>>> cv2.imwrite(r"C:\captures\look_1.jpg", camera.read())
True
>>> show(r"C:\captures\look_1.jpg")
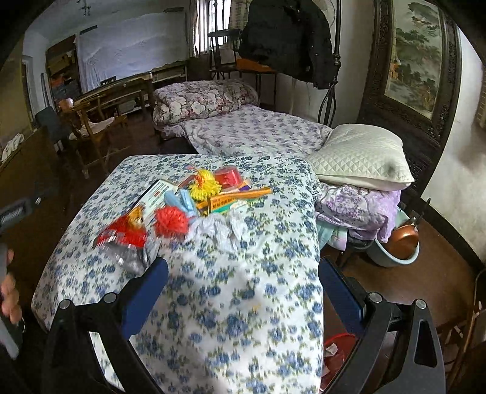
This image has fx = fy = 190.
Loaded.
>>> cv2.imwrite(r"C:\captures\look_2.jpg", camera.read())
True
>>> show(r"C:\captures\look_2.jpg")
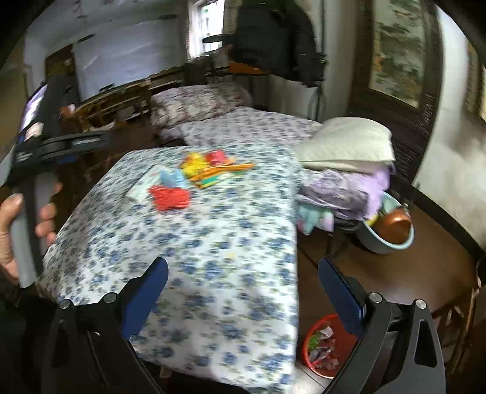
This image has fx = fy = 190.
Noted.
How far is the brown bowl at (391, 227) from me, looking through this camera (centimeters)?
64.6 cm

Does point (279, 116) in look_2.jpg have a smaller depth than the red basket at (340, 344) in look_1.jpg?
no

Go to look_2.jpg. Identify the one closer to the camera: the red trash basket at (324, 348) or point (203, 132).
the red trash basket at (324, 348)

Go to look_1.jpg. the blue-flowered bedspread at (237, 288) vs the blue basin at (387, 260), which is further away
the blue basin

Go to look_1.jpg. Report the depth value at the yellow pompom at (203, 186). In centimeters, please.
30.1 cm

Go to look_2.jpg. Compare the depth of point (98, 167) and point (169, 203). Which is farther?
point (98, 167)

